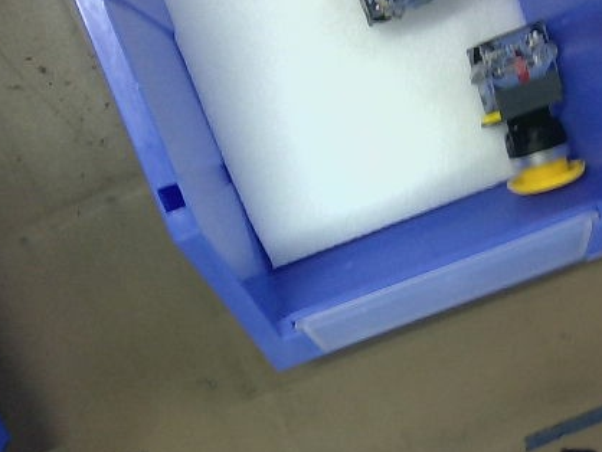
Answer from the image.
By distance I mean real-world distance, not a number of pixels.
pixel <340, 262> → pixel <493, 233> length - 8 centimeters
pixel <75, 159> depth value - 40 centimeters
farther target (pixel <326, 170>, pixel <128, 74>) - pixel <326, 170>
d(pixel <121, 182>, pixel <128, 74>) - 15 centimeters
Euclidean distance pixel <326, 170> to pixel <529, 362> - 17 centimeters
